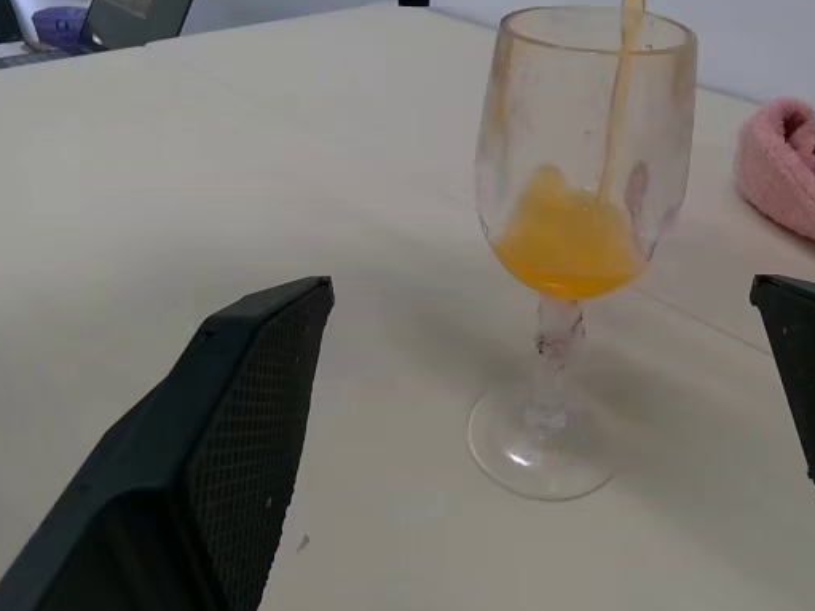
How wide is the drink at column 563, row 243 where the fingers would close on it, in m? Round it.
Approx. 0.05 meters.
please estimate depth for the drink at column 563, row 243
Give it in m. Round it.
Approx. 0.20 meters.
